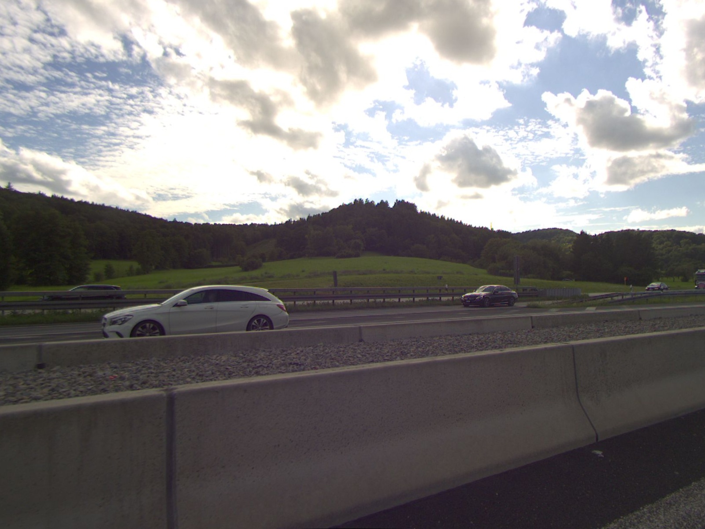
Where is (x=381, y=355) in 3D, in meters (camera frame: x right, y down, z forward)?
(0.30, 0.91, 4.48)

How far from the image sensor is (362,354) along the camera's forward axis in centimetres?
445

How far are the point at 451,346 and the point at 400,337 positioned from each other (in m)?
0.92

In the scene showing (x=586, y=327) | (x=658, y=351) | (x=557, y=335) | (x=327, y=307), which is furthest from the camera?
(x=327, y=307)

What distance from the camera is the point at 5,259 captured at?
68.8 metres

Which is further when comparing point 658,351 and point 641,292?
point 641,292

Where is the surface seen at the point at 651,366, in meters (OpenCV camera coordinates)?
(3.29, 1.08, 4.74)

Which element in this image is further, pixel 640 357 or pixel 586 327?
pixel 586 327

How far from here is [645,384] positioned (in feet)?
15.1

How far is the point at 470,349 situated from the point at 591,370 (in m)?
1.18

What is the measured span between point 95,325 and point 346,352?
13914 millimetres

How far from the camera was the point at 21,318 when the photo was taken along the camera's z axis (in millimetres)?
17454

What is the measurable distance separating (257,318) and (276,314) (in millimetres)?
533

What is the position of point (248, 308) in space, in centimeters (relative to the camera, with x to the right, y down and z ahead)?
(-272, 111, 1134)

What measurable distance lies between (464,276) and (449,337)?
5913 cm

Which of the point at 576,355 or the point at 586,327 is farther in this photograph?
the point at 586,327

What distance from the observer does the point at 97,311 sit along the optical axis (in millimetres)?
18970

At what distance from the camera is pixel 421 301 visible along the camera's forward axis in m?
29.5

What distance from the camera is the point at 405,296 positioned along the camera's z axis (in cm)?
3180

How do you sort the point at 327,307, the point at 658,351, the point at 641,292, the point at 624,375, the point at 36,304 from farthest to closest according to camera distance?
1. the point at 641,292
2. the point at 36,304
3. the point at 327,307
4. the point at 658,351
5. the point at 624,375

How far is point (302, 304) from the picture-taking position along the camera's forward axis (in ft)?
39.8

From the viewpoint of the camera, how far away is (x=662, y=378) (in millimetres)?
4777

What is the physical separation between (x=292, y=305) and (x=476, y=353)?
26.0ft
